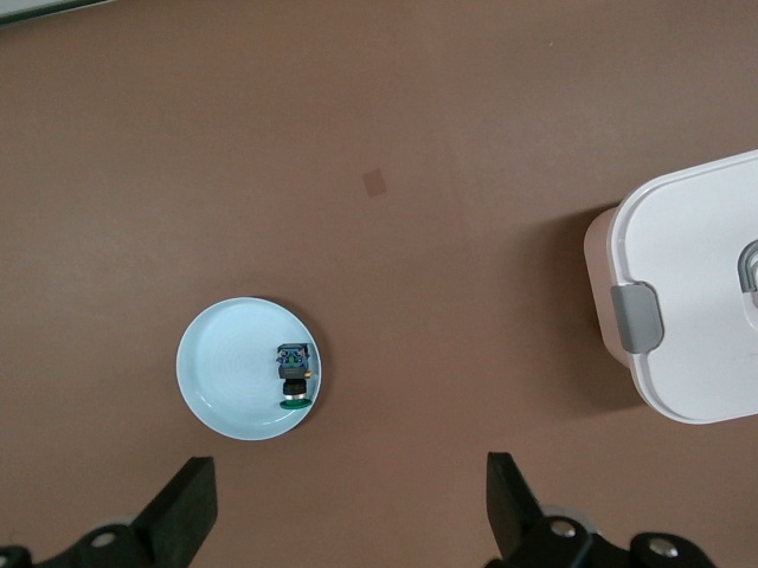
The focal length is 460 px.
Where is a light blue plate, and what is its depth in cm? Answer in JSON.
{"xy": [227, 369], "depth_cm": 59.5}
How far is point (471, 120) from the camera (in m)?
0.552
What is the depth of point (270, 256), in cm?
57.9
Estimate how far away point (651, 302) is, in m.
0.412
